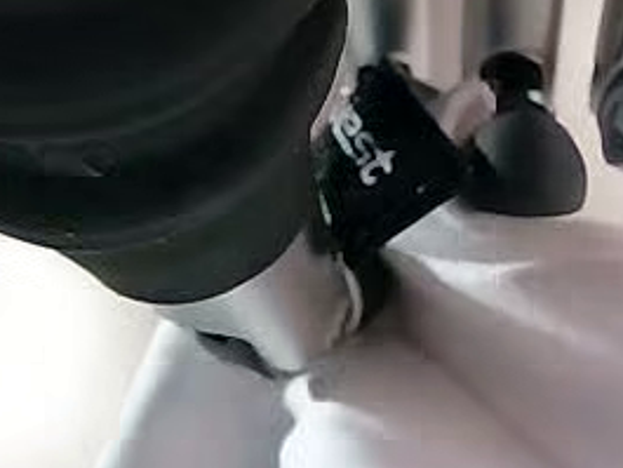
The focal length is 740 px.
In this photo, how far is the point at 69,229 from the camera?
64 millimetres

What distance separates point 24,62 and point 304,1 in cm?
2.0

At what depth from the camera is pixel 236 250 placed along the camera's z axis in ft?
0.259

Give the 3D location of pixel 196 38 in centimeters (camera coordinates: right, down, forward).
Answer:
(-0.8, -1.3, 5.2)

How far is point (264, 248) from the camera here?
0.266 feet

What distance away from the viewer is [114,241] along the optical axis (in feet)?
0.212

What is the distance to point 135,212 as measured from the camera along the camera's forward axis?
0.208 ft

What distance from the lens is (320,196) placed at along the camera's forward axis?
106 millimetres

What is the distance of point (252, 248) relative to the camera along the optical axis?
8.0 centimetres

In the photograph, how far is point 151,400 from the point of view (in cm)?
10.2

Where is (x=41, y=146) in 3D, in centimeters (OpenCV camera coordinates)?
(-2.0, -0.6, 6.0)

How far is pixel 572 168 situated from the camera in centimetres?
11.5

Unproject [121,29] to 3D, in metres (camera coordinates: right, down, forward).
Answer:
(-0.012, -0.013, 0.051)
